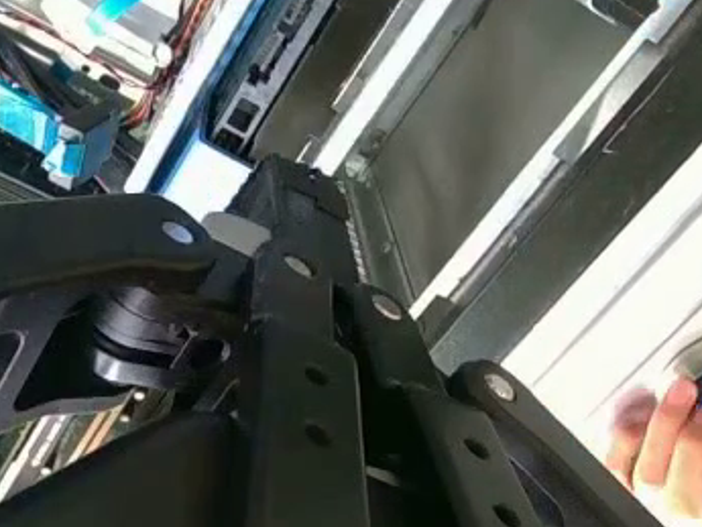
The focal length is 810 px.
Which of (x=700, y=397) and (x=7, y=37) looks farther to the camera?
(x=700, y=397)

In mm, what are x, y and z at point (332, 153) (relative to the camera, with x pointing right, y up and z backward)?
(-5, 27, -202)

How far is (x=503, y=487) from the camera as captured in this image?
93 mm

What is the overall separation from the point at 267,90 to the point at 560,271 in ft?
0.273

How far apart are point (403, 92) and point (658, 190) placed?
17.5 cm

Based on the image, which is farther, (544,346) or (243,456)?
(544,346)

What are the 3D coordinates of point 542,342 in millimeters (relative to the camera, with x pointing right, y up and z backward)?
(99, -42, -442)

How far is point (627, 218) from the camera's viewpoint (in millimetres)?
198

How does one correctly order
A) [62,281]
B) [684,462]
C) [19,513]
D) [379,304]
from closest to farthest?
1. [19,513]
2. [62,281]
3. [379,304]
4. [684,462]

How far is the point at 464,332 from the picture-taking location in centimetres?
21.1

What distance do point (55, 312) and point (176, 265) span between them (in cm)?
1.8

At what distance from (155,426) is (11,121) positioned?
0.323 feet

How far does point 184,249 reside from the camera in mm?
110

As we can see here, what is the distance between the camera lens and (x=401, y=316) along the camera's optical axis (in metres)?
0.129

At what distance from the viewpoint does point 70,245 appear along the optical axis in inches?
3.75

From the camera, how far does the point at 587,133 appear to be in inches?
7.59

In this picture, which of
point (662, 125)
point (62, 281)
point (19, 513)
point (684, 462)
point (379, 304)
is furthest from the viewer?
point (684, 462)

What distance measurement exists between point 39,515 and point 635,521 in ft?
0.250

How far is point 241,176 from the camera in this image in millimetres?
200

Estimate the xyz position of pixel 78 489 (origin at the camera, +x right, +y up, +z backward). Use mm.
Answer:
(-24, -20, -69)

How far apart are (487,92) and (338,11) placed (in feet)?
0.371

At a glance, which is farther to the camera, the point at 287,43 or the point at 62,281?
the point at 287,43

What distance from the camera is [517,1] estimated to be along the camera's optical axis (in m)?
0.298
